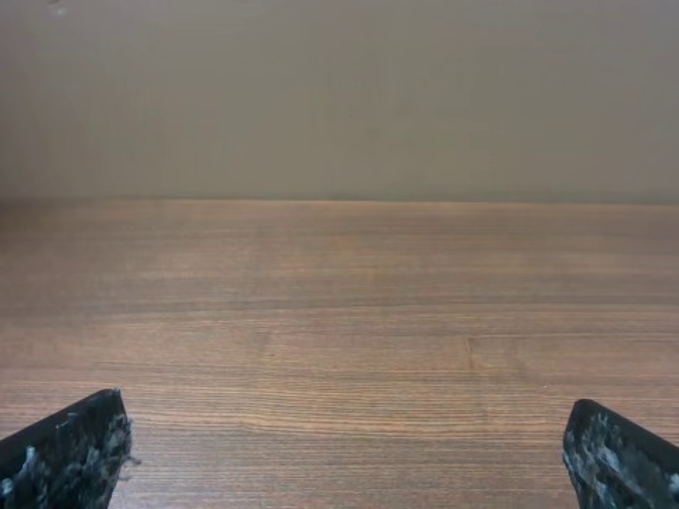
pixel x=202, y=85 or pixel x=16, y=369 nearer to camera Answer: Pixel x=16, y=369.
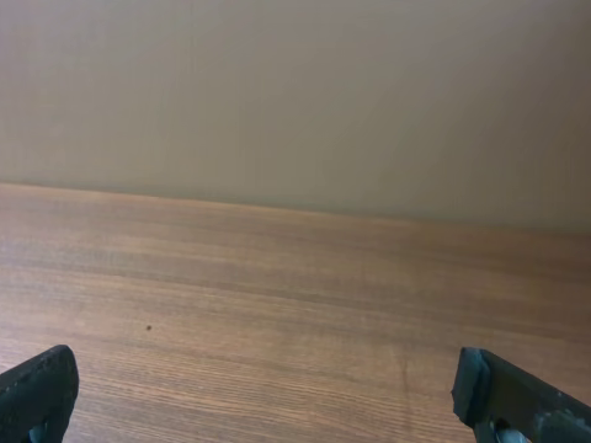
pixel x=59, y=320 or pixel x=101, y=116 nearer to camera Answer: Pixel x=59, y=320.
